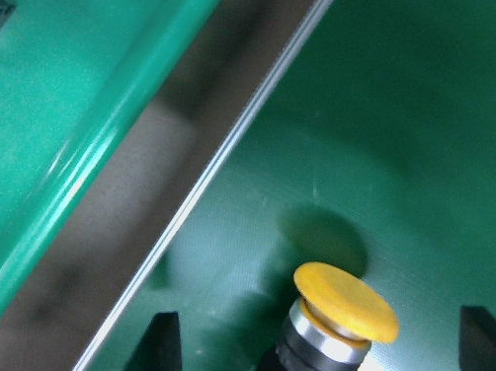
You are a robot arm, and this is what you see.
If the end effector wanted to touch the yellow button, how should it shift along each of its own axes?
right 5 millimeters; up 12 millimeters; back 6 millimeters
